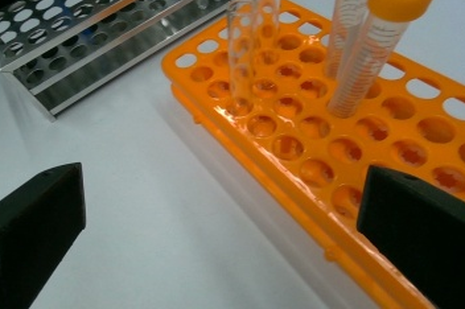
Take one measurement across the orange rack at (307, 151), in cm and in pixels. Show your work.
Real size ≈ 12.7 cm
Opposite edges: (278, 201), (420, 65)
Size in the image = √((420 - 278)² + (201 - 65)²) = 197 px
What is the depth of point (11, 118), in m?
0.312
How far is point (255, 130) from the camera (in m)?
0.188
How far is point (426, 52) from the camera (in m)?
0.247
